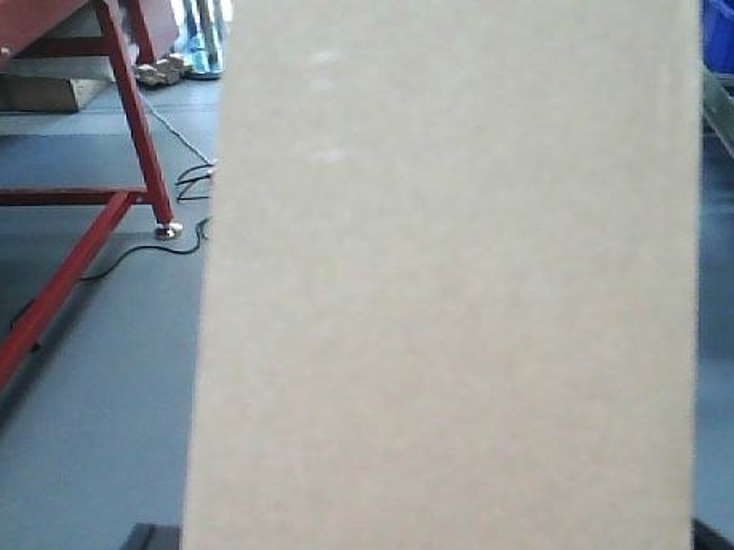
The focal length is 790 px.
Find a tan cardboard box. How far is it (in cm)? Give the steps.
Position in the image: (437, 384)
Edges: (198, 379), (695, 388)
Size in the image = √((695 − 198)² + (388 − 379)²) = 497 px
Real size ≈ 4.8 cm
Distance = focal length × real size / size in the image = 790 × 4.8 / 497 = 7.6 cm
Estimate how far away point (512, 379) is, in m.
0.077
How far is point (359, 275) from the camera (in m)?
0.077
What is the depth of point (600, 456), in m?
0.076
